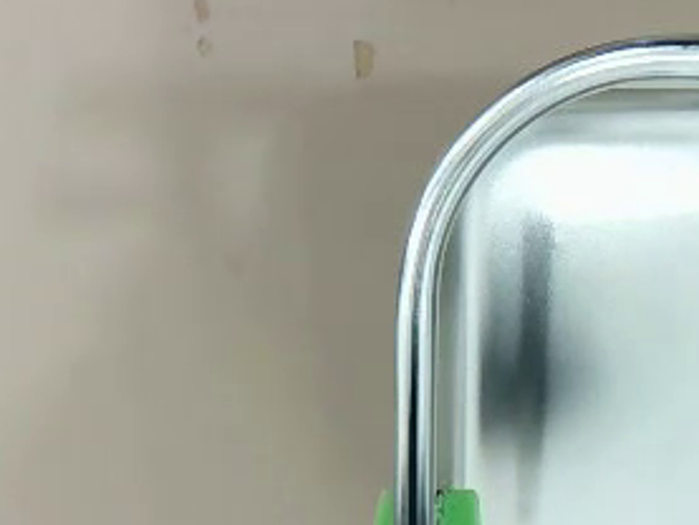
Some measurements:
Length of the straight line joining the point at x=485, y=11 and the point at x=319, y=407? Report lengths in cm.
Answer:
14.9 cm
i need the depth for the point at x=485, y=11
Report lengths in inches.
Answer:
11.9 in
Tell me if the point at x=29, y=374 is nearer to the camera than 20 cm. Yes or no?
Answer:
no
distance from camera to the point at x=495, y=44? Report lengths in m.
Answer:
0.304 m
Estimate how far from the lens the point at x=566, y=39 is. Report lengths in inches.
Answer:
11.9 in
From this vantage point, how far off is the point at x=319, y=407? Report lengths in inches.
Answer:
12.5 in
